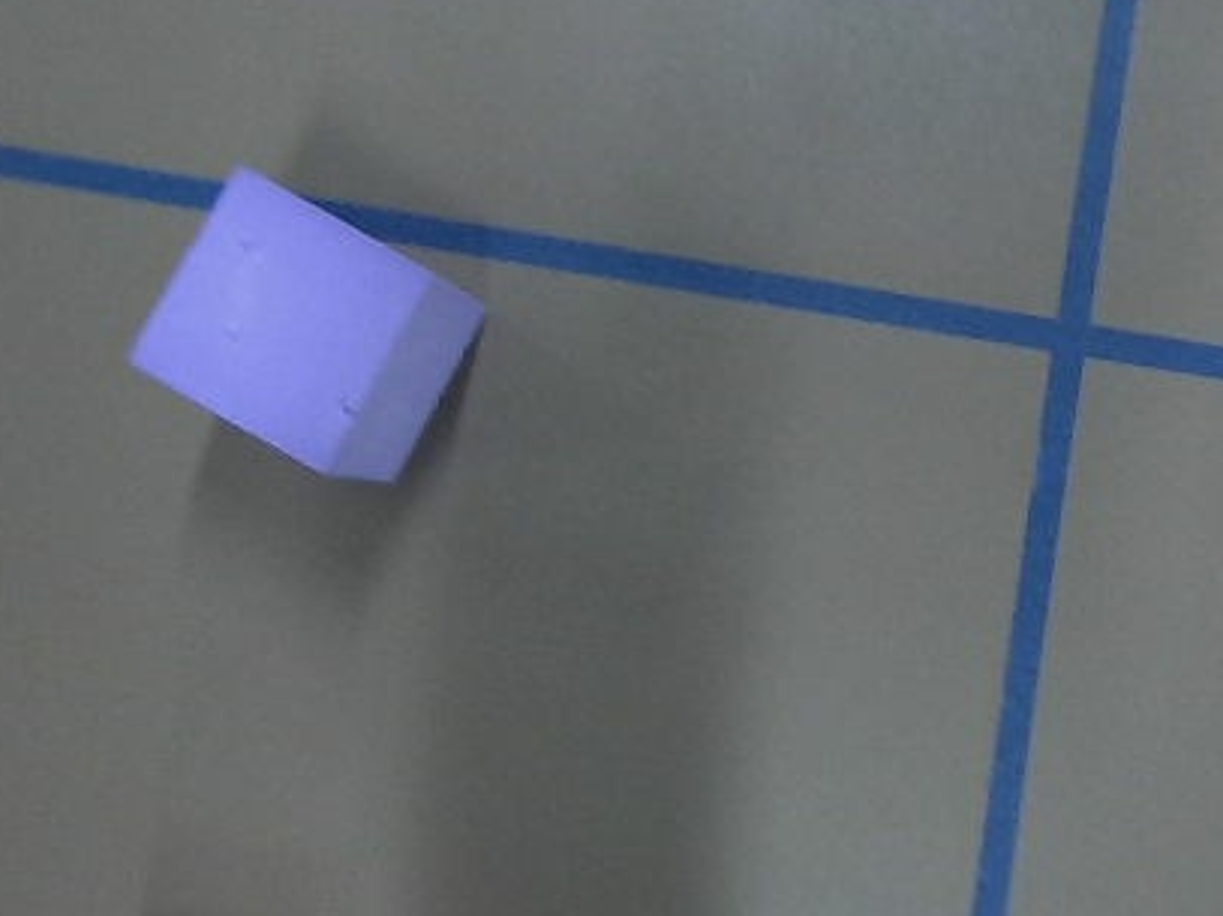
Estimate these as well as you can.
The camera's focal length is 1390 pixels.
The real width of the purple block is roughly 8.1 centimetres.
